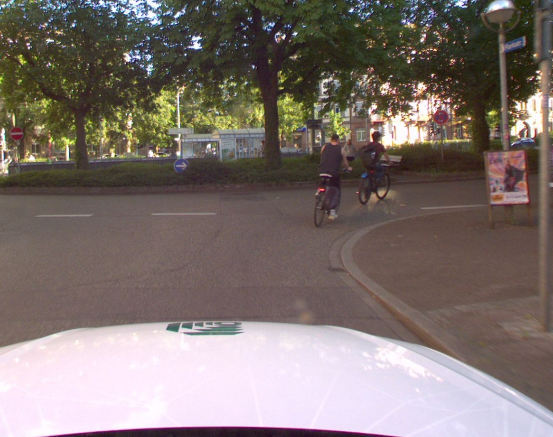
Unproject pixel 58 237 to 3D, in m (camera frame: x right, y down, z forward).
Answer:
(-4.01, 0.37, 7.96)

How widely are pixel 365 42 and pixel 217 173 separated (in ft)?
36.8

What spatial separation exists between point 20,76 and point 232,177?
10.4m

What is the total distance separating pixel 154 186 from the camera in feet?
55.7

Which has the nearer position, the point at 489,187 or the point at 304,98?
the point at 489,187

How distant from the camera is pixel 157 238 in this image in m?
7.56

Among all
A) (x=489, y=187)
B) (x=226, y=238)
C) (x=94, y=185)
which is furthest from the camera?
(x=94, y=185)

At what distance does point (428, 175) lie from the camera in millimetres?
19254

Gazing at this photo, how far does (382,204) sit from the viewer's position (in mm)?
11764

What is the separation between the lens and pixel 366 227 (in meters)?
8.76

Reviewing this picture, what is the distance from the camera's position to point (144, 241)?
740 centimetres

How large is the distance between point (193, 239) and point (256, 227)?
1.45 meters

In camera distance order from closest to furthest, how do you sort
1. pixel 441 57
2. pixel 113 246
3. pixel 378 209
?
1. pixel 113 246
2. pixel 378 209
3. pixel 441 57

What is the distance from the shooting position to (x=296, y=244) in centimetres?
740

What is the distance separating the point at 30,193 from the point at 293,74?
12.8 metres

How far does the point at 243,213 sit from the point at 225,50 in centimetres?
1021

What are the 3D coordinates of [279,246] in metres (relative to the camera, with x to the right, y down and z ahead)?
(-0.03, 0.40, 7.20)

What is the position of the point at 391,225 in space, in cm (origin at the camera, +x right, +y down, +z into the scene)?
(193, 8, 878)

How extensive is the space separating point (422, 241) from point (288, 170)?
35.9 feet

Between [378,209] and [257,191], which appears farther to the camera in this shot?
[257,191]

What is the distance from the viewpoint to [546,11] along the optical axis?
3.48m

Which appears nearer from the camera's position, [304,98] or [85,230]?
[85,230]

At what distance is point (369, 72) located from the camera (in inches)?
976
